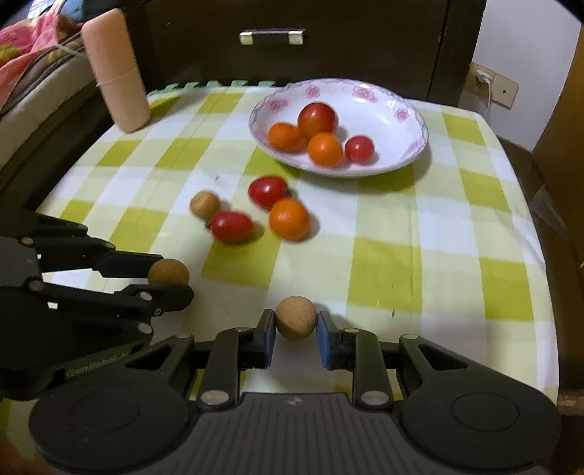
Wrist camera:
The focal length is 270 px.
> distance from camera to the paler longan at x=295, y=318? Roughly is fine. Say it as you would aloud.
six inches
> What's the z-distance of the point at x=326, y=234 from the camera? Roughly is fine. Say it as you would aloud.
nine inches
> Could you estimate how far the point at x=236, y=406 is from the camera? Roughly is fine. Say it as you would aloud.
two inches
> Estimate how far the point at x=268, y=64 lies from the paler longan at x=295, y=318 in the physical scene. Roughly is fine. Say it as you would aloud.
fifteen inches
